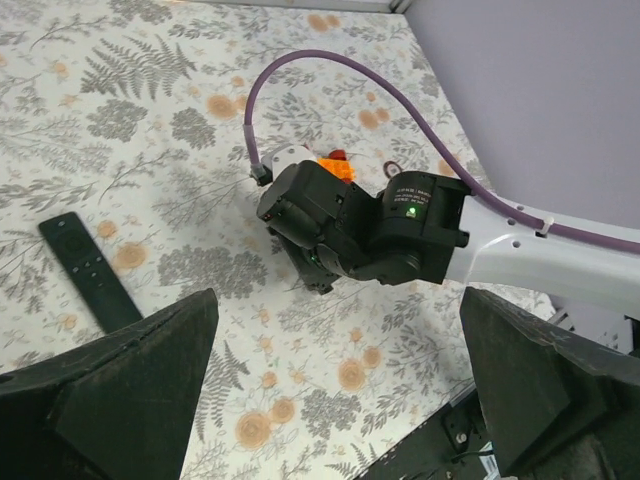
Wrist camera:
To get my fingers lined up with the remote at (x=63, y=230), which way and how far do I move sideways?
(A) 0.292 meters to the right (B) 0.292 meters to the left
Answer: B
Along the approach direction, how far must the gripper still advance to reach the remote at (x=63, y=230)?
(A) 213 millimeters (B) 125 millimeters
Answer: A
